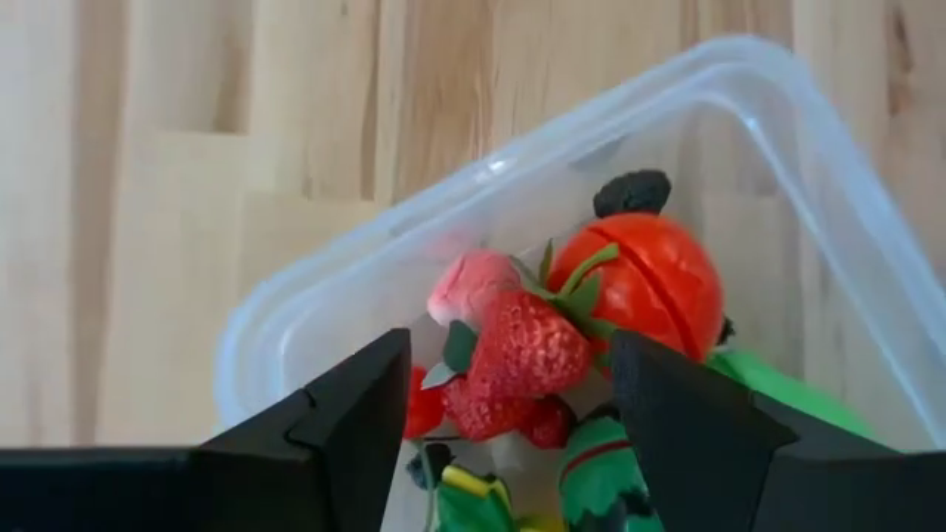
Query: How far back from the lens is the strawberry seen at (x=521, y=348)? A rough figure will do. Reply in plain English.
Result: Roughly 12 centimeters from the viewpoint.
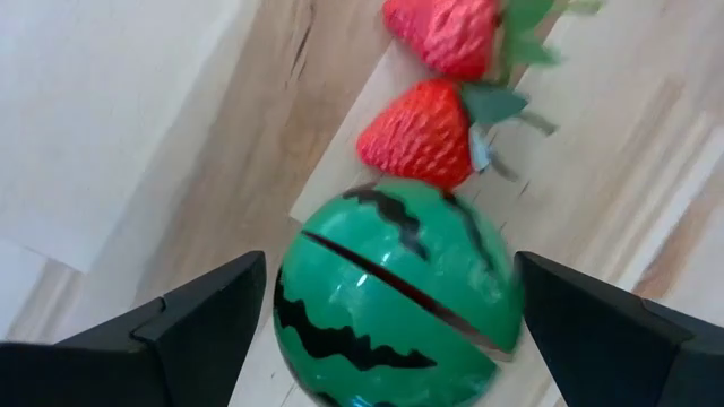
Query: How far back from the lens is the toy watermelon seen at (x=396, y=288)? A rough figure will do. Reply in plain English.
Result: Roughly 7 centimeters from the viewpoint.
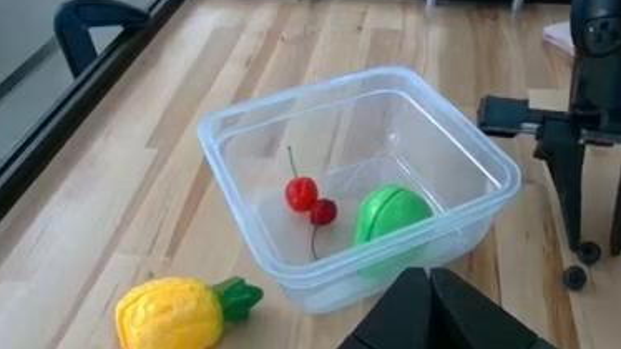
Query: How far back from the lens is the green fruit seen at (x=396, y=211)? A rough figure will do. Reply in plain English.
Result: Roughly 34 centimeters from the viewpoint.
